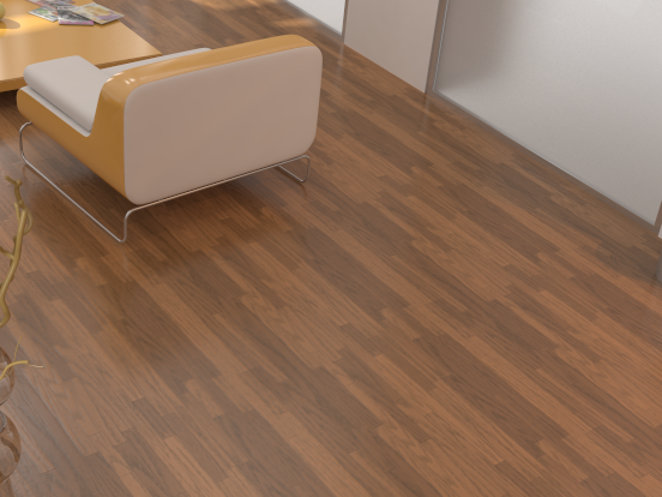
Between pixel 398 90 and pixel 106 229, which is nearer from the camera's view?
pixel 106 229

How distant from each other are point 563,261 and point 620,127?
27.6 inches

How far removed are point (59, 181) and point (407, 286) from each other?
1.51 m

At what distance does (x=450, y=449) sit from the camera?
3.25m

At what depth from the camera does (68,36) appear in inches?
207

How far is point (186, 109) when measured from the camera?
153 inches

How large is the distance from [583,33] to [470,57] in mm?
733

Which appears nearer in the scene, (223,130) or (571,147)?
(223,130)

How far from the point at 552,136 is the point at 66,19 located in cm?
249

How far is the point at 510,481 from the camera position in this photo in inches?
124

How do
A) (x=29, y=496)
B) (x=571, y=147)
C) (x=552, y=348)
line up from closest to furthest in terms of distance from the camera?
1. (x=29, y=496)
2. (x=552, y=348)
3. (x=571, y=147)

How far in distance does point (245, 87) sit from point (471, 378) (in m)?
1.39

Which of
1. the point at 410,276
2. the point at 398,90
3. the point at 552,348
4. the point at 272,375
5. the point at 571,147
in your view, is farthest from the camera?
the point at 398,90

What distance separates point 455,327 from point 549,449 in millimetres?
653

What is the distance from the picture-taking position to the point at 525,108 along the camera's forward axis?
495 cm

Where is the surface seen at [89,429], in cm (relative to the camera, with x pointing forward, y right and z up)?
(318, -72, -54)

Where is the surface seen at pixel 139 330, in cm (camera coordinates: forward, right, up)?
(360, -64, -28)

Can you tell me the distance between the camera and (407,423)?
3.33m

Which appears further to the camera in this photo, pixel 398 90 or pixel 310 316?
pixel 398 90

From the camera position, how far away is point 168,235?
13.5ft

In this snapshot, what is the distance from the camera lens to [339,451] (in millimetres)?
3194

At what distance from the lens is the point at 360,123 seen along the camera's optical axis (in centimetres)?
511

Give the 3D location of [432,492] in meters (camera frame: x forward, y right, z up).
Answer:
(3.08, 0.30, -0.71)
